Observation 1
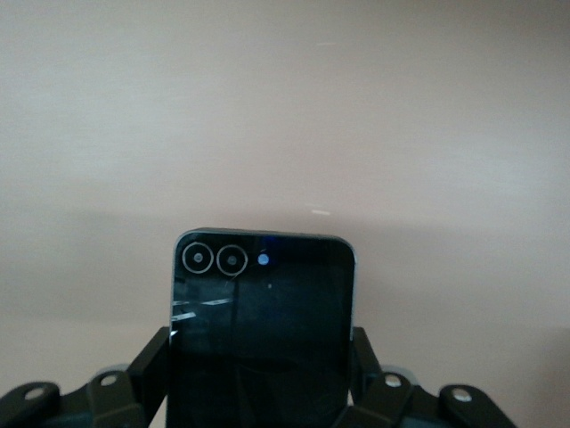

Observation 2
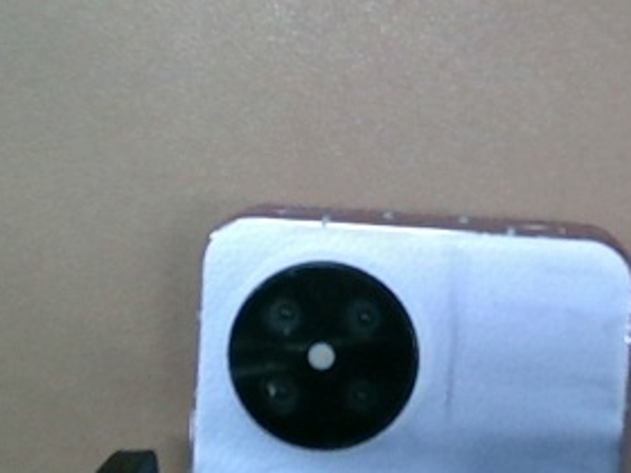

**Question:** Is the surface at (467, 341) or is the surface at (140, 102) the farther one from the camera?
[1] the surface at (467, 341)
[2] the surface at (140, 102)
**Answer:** [2]

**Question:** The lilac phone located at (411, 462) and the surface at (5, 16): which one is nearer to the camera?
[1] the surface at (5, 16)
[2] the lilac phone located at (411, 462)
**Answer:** [2]

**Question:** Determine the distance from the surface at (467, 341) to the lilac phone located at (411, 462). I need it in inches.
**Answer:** 0.8 inches

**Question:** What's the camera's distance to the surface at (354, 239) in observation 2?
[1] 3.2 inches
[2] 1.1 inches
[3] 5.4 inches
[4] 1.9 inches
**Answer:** [3]

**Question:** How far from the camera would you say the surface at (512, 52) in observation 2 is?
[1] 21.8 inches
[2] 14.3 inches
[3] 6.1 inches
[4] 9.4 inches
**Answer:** [3]

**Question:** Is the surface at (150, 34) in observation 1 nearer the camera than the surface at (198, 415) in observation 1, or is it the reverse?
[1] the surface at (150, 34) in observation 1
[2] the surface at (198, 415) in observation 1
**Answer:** [2]

